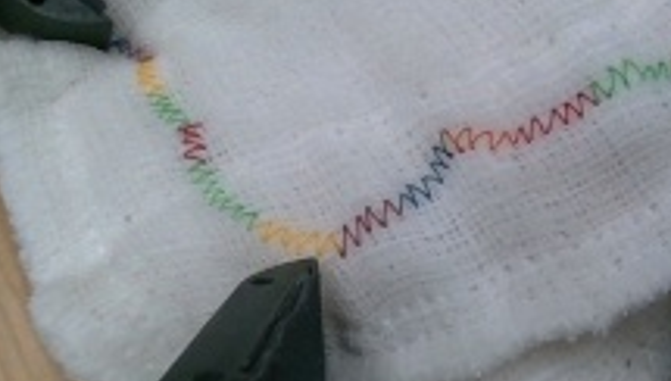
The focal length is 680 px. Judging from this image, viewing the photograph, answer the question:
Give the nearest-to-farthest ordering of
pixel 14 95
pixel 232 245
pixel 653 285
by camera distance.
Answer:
pixel 653 285
pixel 232 245
pixel 14 95

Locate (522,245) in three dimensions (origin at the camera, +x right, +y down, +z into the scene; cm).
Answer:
(2.4, 0.7, 8.5)

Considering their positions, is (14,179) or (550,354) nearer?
(550,354)

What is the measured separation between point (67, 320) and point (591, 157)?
0.245 feet

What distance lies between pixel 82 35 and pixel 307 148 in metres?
0.048

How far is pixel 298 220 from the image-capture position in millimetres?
96

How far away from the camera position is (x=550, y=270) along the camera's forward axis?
0.269 feet

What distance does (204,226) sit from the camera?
101mm

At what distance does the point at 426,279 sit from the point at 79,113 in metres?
0.067

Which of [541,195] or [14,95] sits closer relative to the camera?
[541,195]

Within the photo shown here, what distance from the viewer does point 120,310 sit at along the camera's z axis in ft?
0.322

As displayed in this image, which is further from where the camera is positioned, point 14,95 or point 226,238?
point 14,95

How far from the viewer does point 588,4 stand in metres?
0.097

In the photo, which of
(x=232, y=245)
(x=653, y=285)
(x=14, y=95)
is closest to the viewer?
(x=653, y=285)

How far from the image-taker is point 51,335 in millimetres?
98

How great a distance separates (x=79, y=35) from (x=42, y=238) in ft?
0.122

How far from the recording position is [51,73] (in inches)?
4.96

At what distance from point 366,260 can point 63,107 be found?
62mm

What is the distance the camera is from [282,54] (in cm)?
11.4

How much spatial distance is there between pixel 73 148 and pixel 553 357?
0.081 m

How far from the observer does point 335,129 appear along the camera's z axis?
10.2cm

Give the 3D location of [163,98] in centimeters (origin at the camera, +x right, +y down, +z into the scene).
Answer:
(-2.7, -1.5, 11.8)

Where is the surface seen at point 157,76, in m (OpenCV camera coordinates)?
(-0.029, -0.019, 0.122)
